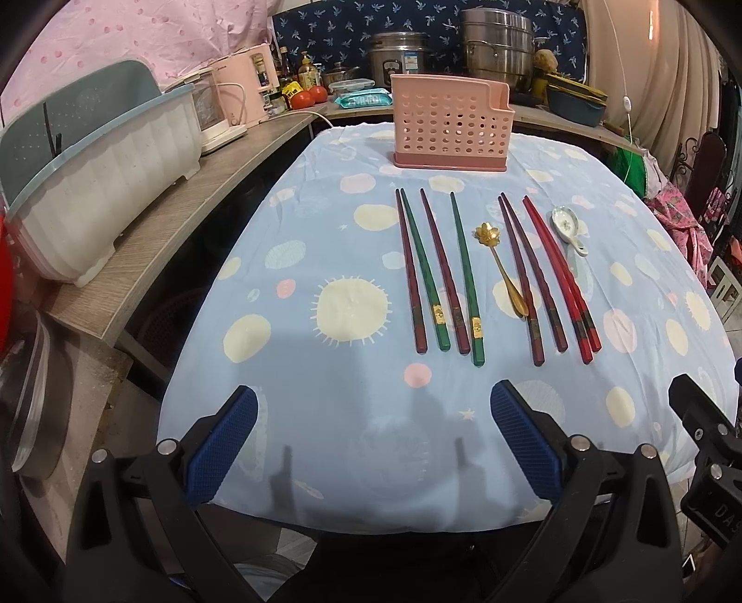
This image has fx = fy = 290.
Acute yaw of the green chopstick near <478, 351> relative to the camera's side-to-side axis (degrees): 84
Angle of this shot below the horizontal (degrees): 50
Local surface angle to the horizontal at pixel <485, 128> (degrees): 90
